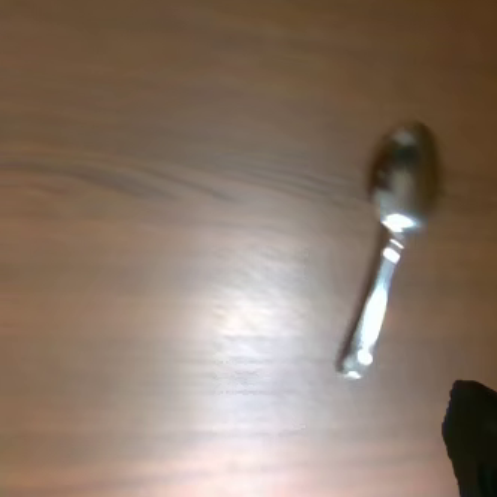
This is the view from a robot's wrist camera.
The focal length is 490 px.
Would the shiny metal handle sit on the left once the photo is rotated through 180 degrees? yes
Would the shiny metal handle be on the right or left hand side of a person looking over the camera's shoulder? right
